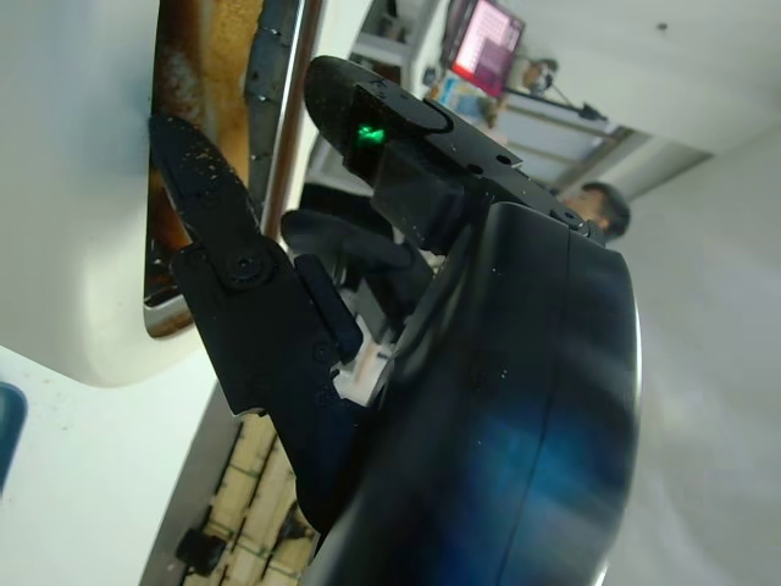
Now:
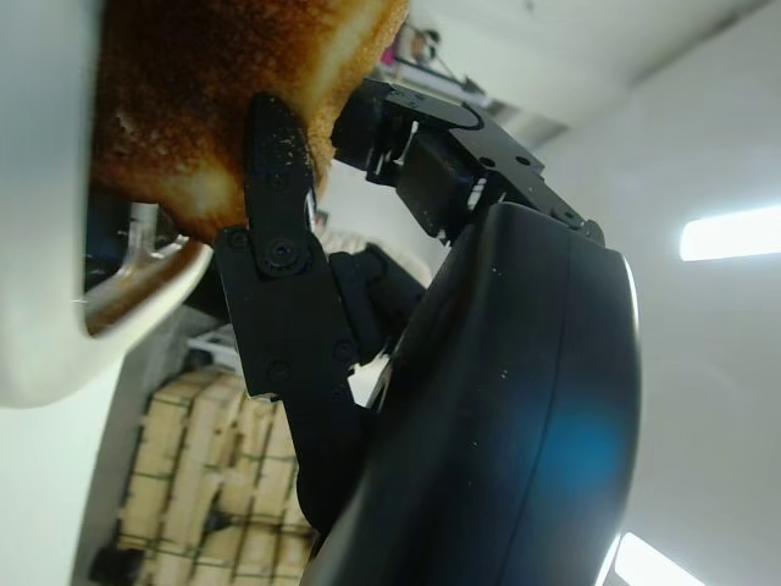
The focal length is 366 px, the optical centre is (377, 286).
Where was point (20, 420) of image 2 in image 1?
[120, 395]
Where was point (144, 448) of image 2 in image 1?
[241, 443]
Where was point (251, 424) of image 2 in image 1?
hidden
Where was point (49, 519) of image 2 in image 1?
[136, 487]
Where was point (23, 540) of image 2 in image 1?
[110, 501]
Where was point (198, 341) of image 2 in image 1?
hidden
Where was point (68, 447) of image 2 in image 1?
[161, 426]
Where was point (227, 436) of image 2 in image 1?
hidden
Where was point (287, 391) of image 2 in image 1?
on the gripper
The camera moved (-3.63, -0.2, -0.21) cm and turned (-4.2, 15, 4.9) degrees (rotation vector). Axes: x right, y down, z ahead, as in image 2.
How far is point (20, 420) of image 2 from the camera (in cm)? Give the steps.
Same point in image 1: (120, 395)
Lens distortion: too large to triangulate
Depth by eye ≈ 29.0 cm
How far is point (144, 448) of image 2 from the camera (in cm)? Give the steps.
Same point in image 1: (241, 443)
Lens distortion: small
Corrected for the turn = (241, 443) rotated by (4.2, -15, -4.9) degrees = (139, 448)
Disparity in x = 139 - 144 = -5 px, too small to triangulate
Depth by eye ≈ 259.5 cm
